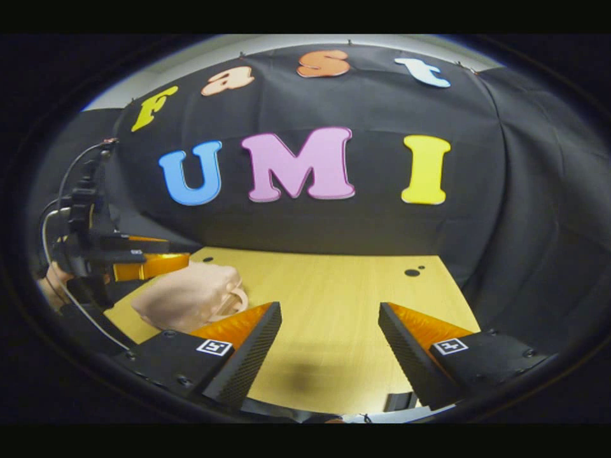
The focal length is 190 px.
the table at column 330, row 318 distance from lens (m) = 0.451
greater camera distance (point column 358, row 120, point column 406, row 256) = point column 406, row 256
camera distance difference point column 425, row 138 vs point column 273, row 324 (m) = 0.327
distance camera to point column 252, row 200 (m) = 0.694
point column 181, row 224 camera distance (m) = 0.834
depth to point column 356, row 152 (m) = 0.538
